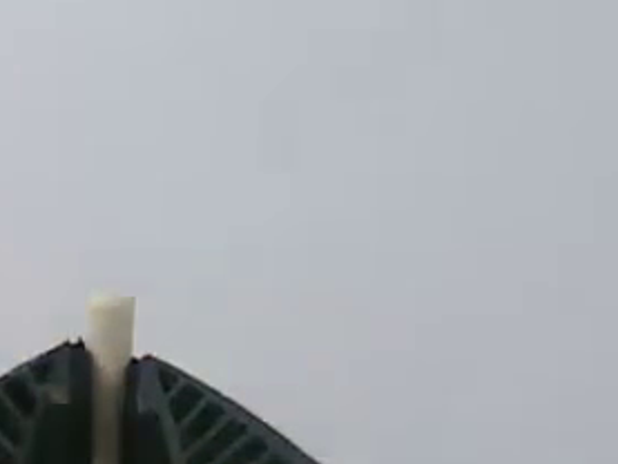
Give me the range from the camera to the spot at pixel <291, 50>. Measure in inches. 18.9 in
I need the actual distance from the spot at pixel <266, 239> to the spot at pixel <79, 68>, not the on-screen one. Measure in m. 0.142 m
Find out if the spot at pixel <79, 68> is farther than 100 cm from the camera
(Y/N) N
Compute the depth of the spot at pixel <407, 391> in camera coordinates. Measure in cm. 45.5 cm
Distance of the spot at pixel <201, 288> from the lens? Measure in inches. 19.3 in
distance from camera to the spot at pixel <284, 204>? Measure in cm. 47.7 cm
